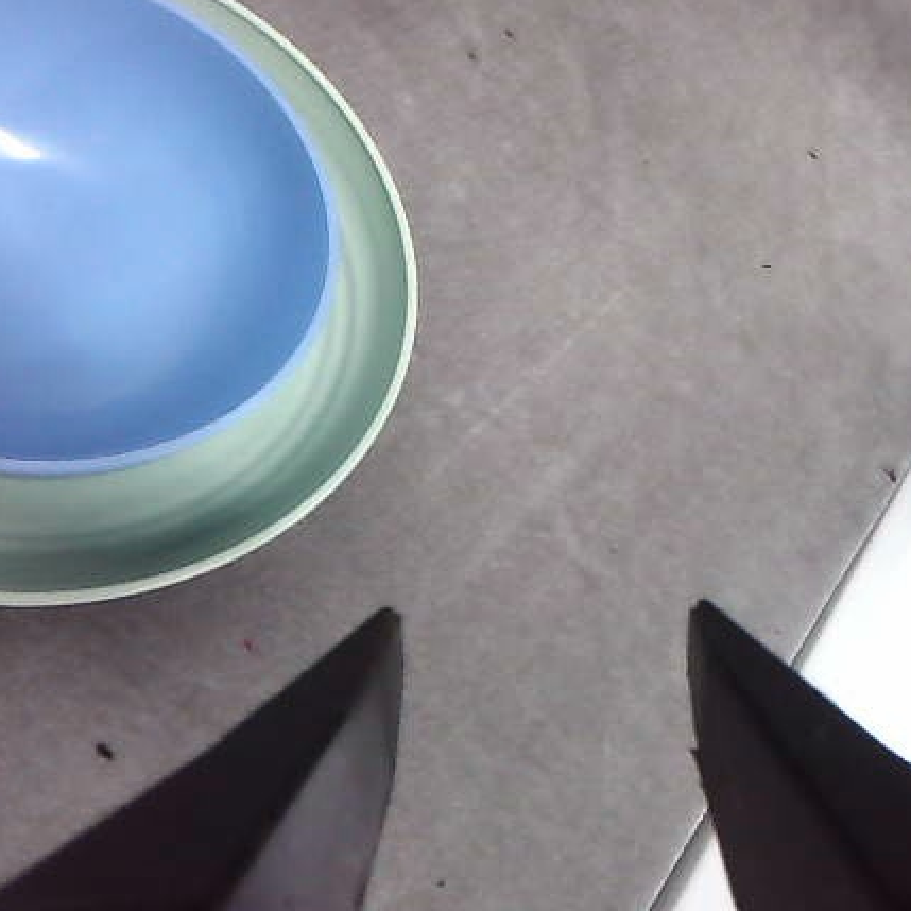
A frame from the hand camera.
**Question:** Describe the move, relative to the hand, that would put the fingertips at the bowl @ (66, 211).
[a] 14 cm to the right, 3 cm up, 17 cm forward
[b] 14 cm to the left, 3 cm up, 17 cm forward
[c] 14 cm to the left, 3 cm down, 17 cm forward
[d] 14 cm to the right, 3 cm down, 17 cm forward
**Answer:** [b] 14 cm to the left, 3 cm up, 17 cm forward

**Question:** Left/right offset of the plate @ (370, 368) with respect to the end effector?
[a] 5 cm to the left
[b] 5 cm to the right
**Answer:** [a] 5 cm to the left

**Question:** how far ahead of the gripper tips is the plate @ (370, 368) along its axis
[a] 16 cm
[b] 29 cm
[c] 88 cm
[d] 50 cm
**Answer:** [a] 16 cm

